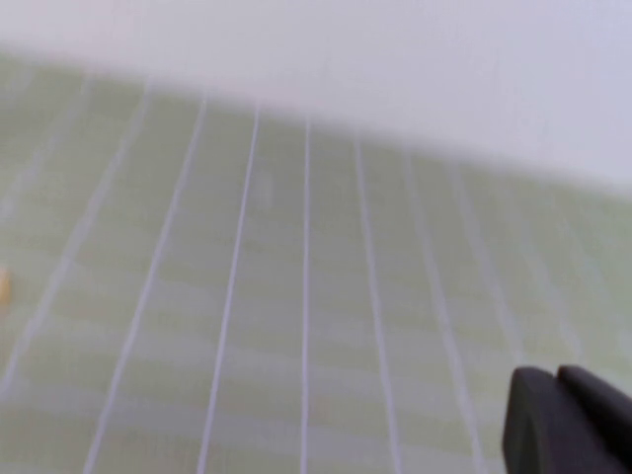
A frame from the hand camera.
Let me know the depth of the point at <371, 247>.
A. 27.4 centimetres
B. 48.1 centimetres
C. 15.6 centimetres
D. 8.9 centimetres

B

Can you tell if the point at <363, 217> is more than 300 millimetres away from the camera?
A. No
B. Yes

B

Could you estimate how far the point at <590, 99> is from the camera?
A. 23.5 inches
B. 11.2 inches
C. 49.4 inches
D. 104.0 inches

A

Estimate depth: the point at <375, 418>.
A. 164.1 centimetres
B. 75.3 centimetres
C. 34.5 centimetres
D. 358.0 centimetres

C

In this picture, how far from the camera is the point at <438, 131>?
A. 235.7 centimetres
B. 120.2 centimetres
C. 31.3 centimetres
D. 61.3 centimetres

D

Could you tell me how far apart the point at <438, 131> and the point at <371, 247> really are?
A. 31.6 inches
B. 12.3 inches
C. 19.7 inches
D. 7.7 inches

D

